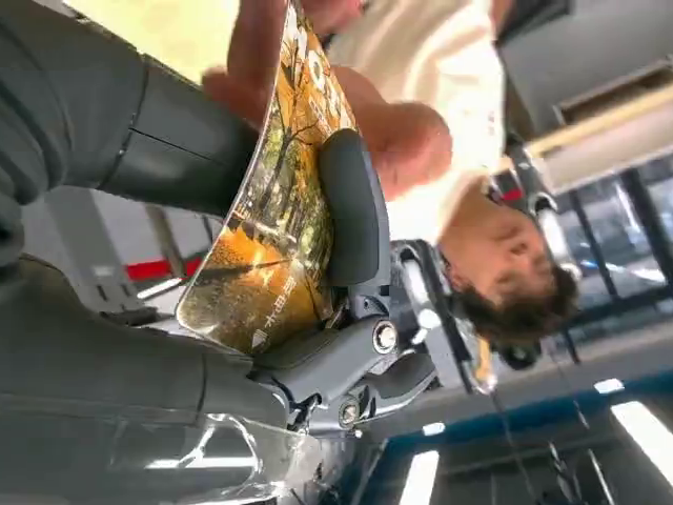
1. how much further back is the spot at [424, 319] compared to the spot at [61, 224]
0.75m
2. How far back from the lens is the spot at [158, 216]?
1.55m
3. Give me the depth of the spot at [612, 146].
2.42m
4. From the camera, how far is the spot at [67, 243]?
1.15m
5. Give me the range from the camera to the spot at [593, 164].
2.48m
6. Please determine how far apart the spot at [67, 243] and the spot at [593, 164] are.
2.52m
